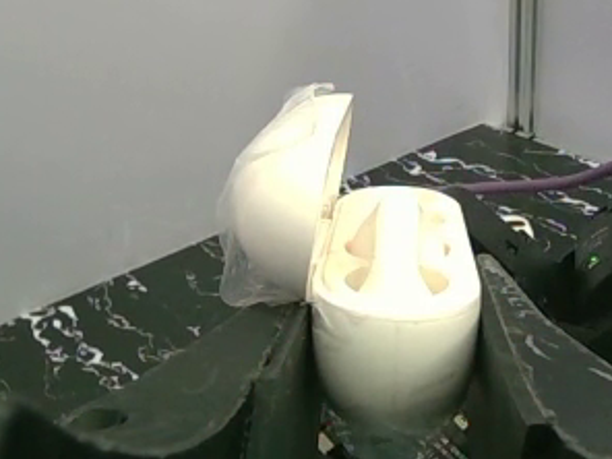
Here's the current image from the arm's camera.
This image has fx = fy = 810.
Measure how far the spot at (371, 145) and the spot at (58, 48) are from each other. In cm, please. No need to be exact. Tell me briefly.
Roughly 39 centimetres in a straight line.
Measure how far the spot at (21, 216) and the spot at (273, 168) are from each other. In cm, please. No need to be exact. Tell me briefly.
Roughly 66 centimetres in a straight line.
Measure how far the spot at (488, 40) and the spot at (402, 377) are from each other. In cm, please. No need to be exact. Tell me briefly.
Roughly 97 centimetres in a straight line.
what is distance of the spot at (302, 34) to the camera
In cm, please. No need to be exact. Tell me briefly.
Looks like 83 centimetres.
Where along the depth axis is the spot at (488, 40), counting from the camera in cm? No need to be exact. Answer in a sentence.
It's roughly 101 centimetres from the lens.
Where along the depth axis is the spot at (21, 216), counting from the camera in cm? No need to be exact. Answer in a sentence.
The camera is 73 centimetres from the spot at (21, 216).
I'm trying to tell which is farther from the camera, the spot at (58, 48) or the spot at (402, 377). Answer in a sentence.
It's the spot at (58, 48).
